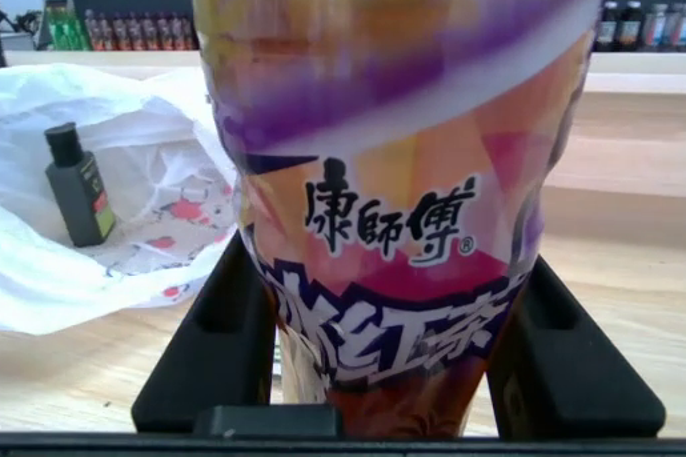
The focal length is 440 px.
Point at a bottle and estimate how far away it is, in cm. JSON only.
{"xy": [73, 177], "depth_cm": 44.4}
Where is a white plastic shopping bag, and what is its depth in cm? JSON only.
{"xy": [0, 263], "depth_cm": 32.6}
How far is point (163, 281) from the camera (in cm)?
37.7
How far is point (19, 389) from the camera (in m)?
0.323
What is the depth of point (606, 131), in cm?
51.1
